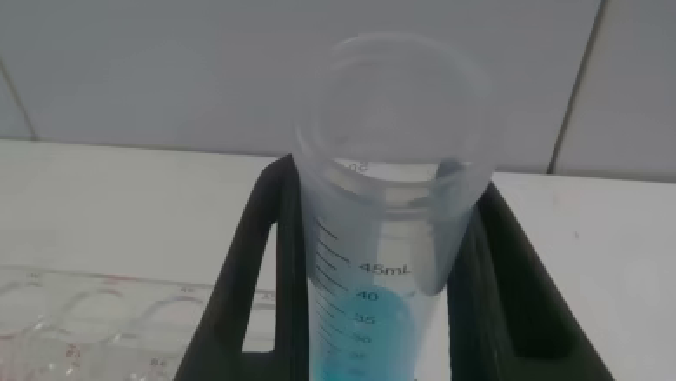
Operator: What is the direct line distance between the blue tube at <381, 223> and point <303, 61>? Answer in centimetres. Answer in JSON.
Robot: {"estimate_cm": 29.1}
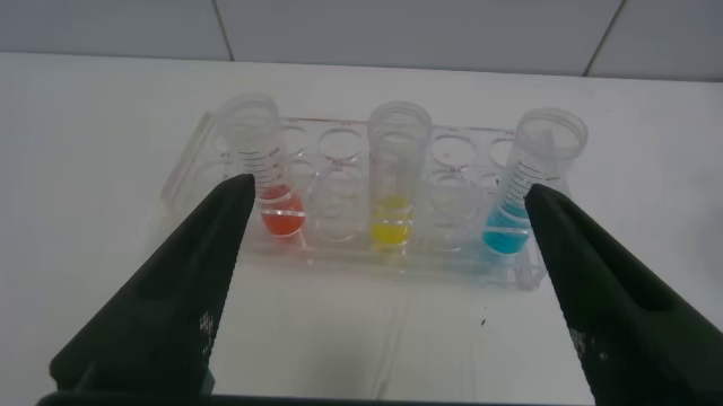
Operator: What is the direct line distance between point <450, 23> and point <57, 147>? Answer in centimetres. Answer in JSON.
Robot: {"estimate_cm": 39.6}
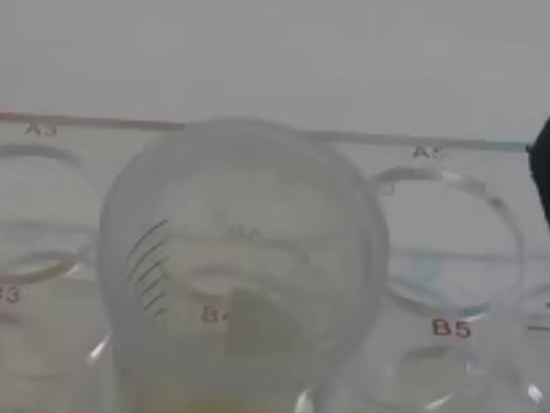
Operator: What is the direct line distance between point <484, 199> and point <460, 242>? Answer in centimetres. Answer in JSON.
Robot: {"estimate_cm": 1.7}
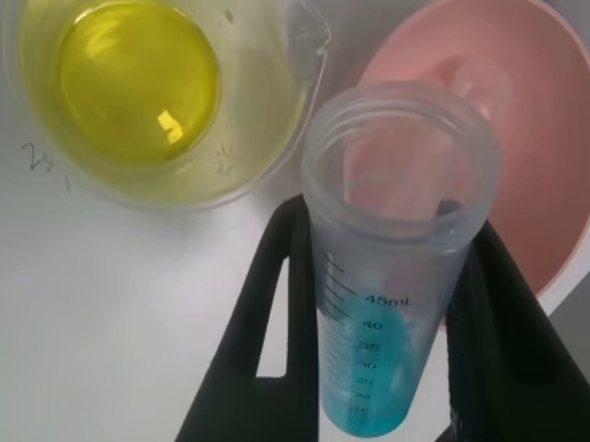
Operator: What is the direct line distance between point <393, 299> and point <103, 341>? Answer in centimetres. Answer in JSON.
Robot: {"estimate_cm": 19.2}
